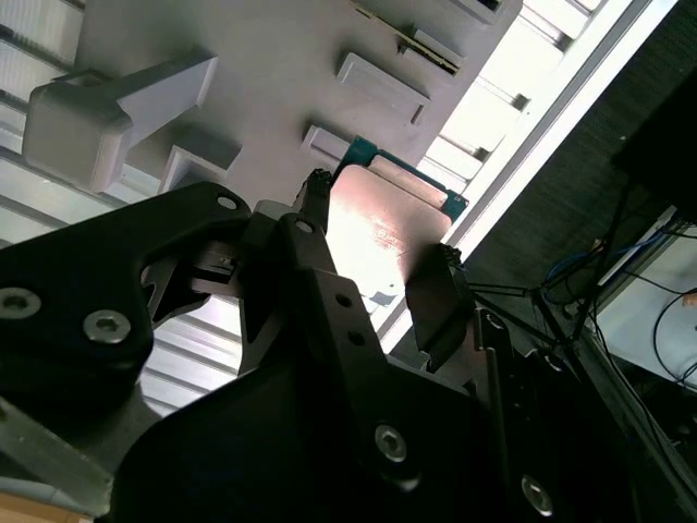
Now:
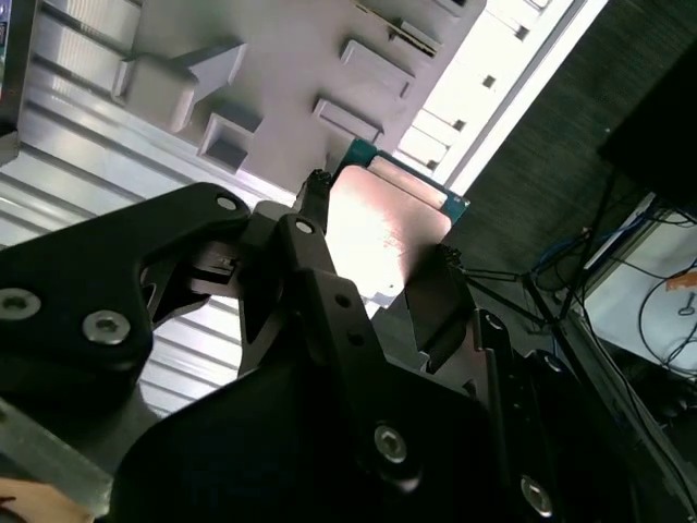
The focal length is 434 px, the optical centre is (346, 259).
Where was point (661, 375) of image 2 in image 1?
[675, 392]
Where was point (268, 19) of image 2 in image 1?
[245, 26]
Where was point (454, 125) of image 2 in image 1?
[476, 155]
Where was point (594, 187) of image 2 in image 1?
[607, 198]
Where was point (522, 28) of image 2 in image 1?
[564, 37]
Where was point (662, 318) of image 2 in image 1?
[678, 334]
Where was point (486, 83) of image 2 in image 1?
[516, 104]
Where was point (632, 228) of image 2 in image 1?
[650, 243]
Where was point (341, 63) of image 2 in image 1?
[337, 82]
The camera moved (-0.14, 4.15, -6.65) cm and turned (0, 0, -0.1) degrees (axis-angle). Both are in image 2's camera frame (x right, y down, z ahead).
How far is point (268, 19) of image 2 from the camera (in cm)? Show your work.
In image 1: (245, 26)
Lens distortion: small
Corrected for the turn = (245, 26) rotated by (0, 0, 0.1) degrees = (245, 26)
Disparity in x = 245 - 268 = -23 px
Pixels from centre = 245 - 346 = -101 px
Depth = (focal length × move right - pixels from centre × move ahead) / disparity = (434 × (-0.14) - (-101) × (-6.65)) / (-23) = (-60.76 - 671.65) / (-23) = -732.41 / (-23) = 31.8 cm
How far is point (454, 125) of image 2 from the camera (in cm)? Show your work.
In image 1: (476, 155)
Lens distortion: small
Corrected for the turn = (476, 155) rotated by (0, 0, 0.1) degrees = (476, 155)
Disparity in y = 155 - 125 = 30 px
Pixels from centre = 155 - 259 = -104 px
Depth = (focal length × move down - pixels from centre × move ahead) / disparity = (434 × 4.15 - (-104) × (-6.65)) / 30 = (1801.1 - 691.6) / 30 = 1109.5 / 30 = 37.0 cm
